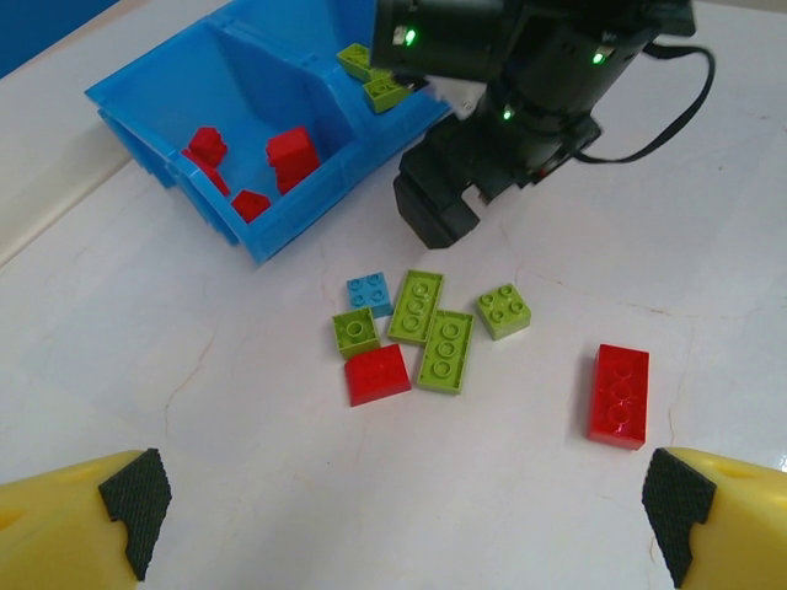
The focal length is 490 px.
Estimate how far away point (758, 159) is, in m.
0.426
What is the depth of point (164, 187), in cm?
53.1
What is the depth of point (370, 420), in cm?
35.4
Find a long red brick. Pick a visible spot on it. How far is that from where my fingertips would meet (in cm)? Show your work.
Where the fingertips would meet: at (402, 474), depth ≈ 9.4 cm
Long red brick: at (617, 393), depth ≈ 31.8 cm
Ahead = object depth − fingertip depth = 31.8 − 9.4 = 22.4 cm
Right of the fingertips ≈ 14.6 cm
Down from the fingertips ≈ 3.1 cm
Total distance = √(ahead² + right² + down²) = √(22.4² + 14.6² + 3.1²) = 26.9 cm
